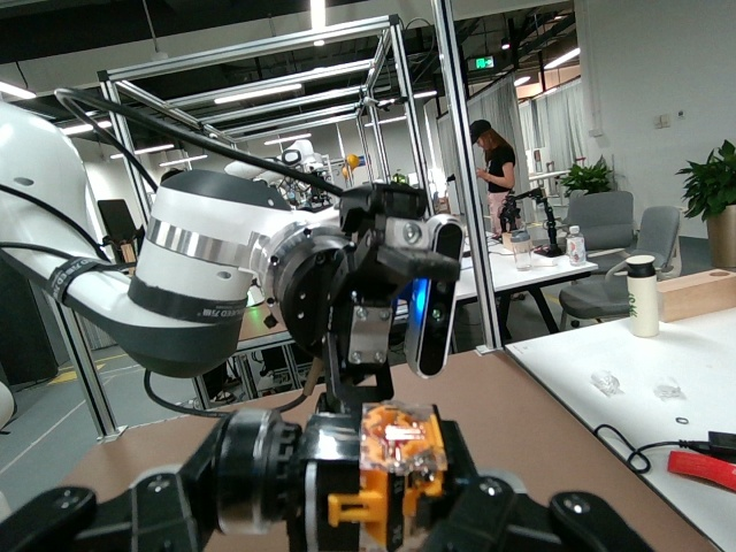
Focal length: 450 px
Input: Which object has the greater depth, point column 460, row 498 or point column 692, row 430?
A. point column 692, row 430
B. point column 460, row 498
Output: A
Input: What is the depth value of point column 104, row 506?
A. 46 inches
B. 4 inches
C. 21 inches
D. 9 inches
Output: B
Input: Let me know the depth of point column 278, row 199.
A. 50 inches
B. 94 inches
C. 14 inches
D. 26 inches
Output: C
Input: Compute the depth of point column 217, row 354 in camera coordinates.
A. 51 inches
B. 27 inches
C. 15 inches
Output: C
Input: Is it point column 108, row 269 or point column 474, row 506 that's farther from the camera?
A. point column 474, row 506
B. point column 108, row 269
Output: B
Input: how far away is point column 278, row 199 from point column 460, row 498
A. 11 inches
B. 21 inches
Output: A
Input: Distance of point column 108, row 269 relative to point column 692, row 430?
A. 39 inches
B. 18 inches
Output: A
